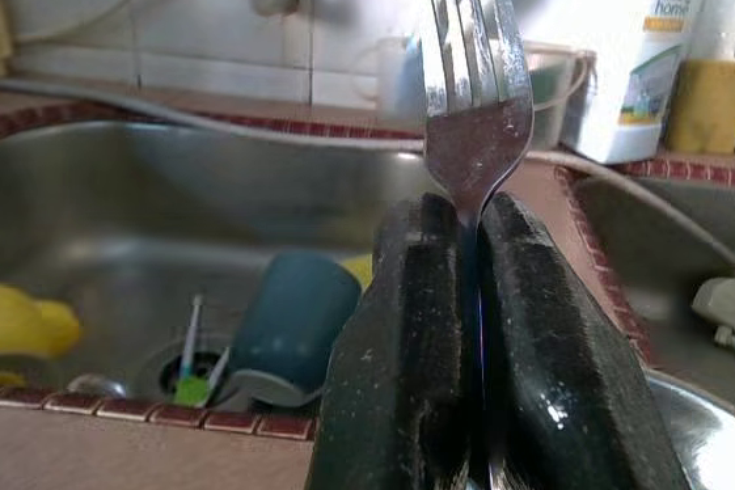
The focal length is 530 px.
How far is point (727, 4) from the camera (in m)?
0.510
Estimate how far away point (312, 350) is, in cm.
37.2
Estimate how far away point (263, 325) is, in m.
0.381
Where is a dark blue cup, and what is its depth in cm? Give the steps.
Position in the image: (283, 317)
Endpoints: (262, 400), (324, 257)
Size in pixels = sqrt((324 - 262)**2 + (400 - 257)**2) = 156 px
Real size ~ 11.1 cm
Distance from the camera = focal length * real size / size in pixels = 530 * 11.1 / 156 = 37.7 cm
